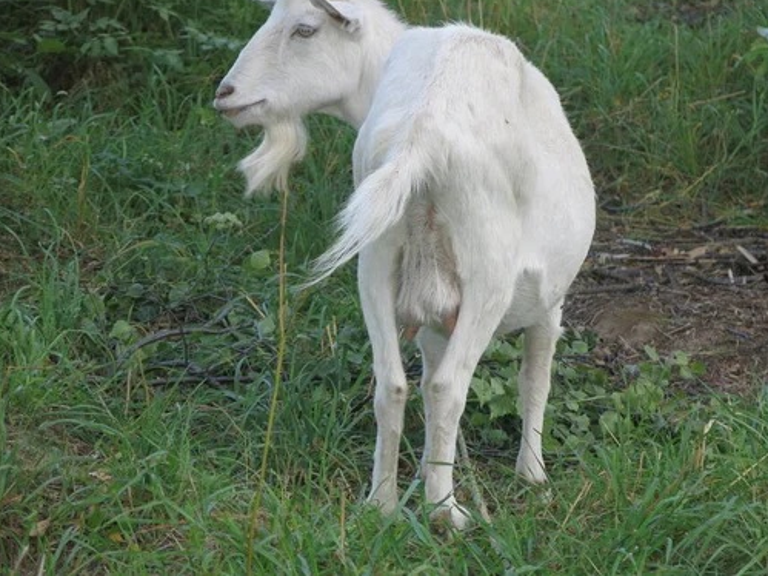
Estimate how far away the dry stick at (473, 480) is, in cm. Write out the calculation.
Opposite edges: (458, 429), (489, 523)
Real size ≈ 24.0 cm
Apparent size = √((489 − 458)² + (523 − 429)²) = 99 px
Focal length ≈ 2950 px
Depth = focal length × real size ÷ apparent size = 2950 × 24.0 ÷ 99 = 715.2 cm
